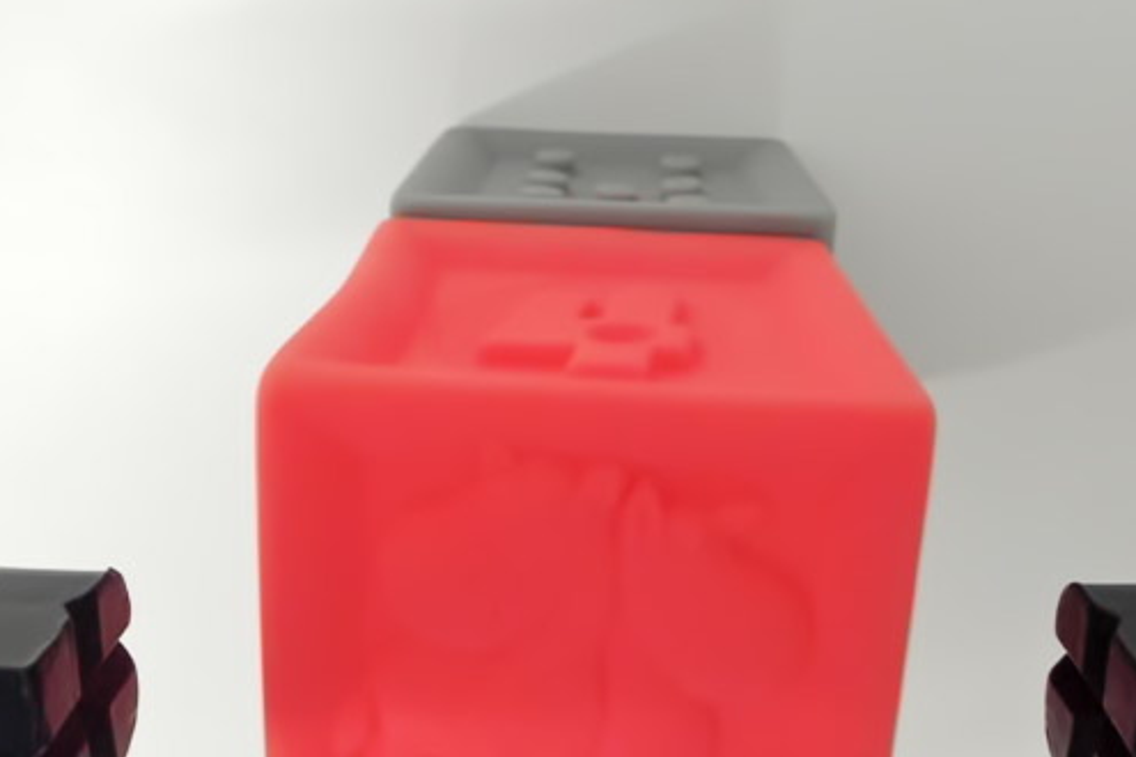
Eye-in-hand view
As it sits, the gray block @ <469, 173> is 5.2 cm tall.
